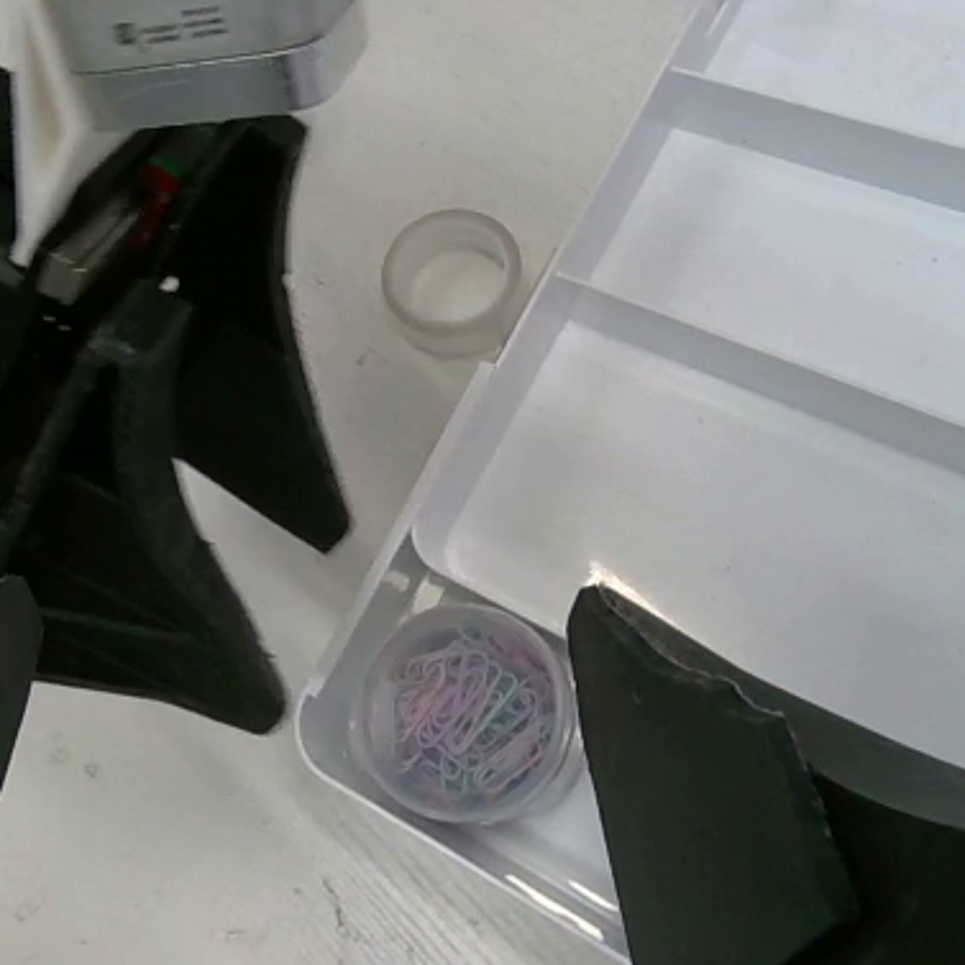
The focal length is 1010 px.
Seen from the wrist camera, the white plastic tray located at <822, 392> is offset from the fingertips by 15.5 cm to the right.
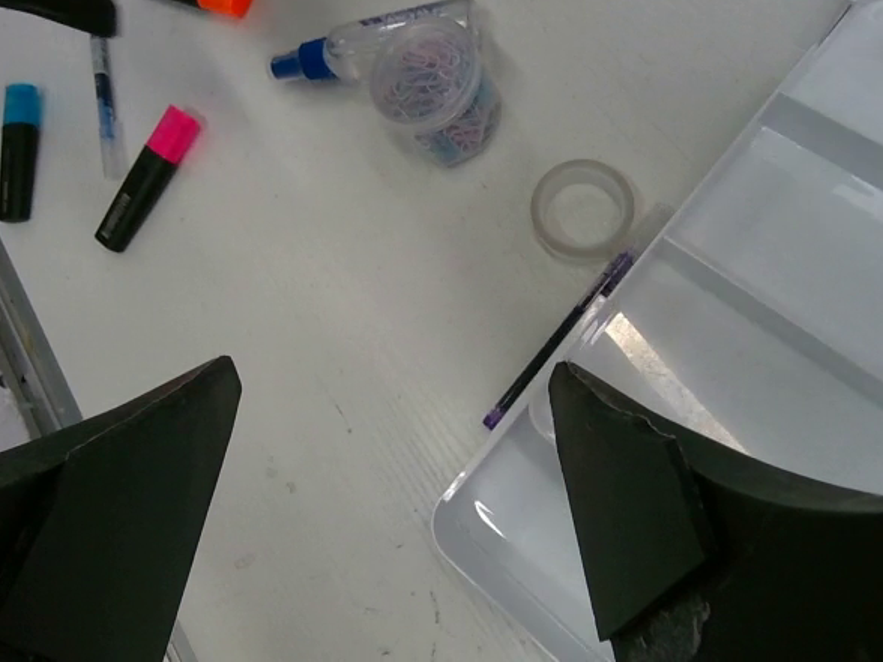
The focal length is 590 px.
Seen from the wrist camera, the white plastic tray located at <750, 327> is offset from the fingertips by 16.0 cm to the right.
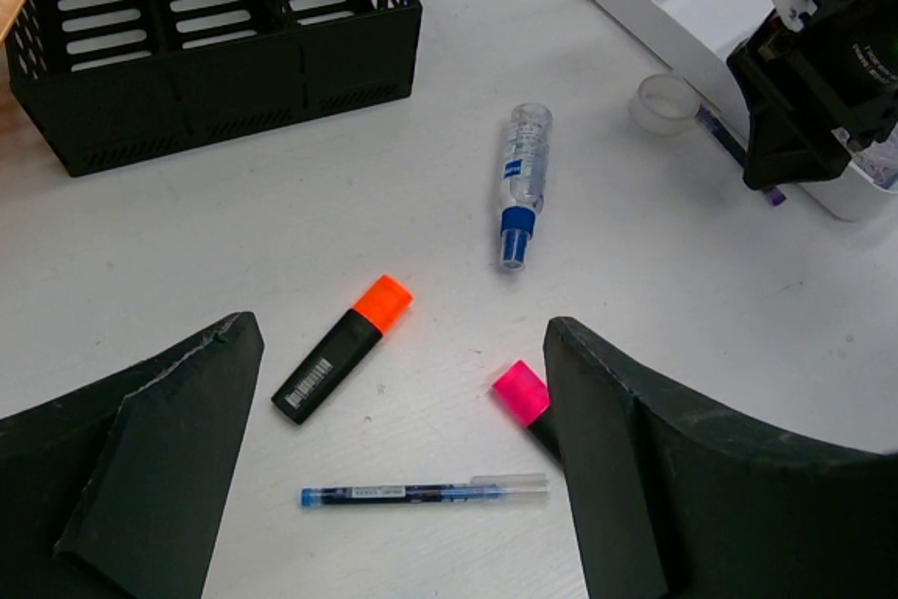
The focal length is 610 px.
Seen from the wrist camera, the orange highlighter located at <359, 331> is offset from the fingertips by 3.3 cm to the left.
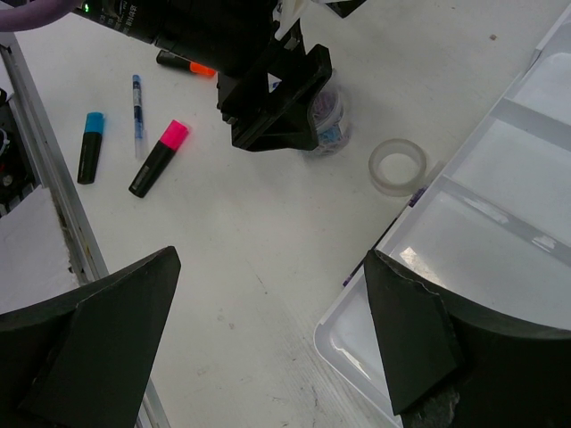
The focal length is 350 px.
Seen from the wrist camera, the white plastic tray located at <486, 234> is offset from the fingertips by 17.0 cm to the right.
